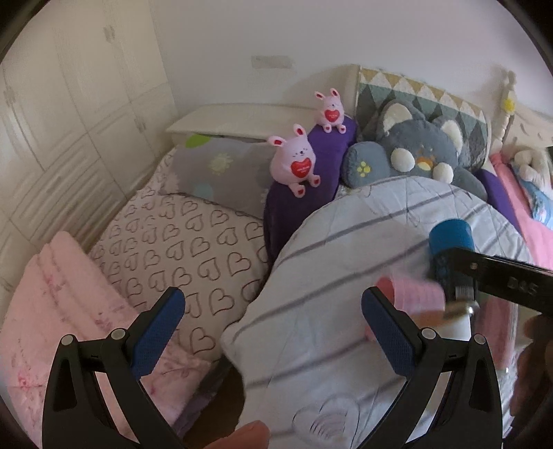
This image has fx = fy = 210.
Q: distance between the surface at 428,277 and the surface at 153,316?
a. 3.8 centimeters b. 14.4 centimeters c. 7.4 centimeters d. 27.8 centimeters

d

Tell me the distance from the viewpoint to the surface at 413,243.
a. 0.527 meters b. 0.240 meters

b

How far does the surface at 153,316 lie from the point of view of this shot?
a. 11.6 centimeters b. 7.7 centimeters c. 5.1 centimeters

b

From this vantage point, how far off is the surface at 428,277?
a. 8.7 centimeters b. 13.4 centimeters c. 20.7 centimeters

c

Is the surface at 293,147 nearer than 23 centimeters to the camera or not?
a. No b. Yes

a

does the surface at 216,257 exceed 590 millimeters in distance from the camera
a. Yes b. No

a

